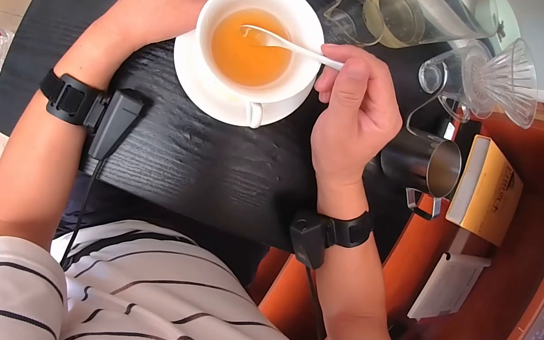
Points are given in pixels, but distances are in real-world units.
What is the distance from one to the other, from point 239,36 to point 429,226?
21.07 inches

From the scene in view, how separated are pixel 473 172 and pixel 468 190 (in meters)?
0.036

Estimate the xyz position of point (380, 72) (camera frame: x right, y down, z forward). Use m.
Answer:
(0.081, -0.072, 0.185)

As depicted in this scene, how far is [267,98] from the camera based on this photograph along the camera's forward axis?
0.680ft

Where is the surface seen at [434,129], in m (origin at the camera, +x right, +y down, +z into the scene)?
(0.245, -0.063, 0.363)

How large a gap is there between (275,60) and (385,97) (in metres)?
0.108

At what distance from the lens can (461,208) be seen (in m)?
0.428

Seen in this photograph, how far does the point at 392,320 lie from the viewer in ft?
1.701

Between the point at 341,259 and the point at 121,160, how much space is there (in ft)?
0.884

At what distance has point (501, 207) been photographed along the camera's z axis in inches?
18.47

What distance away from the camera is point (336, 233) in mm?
290

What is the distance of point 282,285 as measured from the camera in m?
0.830

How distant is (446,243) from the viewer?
0.562 m

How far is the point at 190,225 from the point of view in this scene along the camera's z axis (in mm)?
412

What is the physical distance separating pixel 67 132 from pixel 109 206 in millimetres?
210

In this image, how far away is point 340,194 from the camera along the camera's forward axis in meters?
0.264

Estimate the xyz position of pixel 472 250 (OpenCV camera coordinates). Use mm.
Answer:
(514, 191, 545)
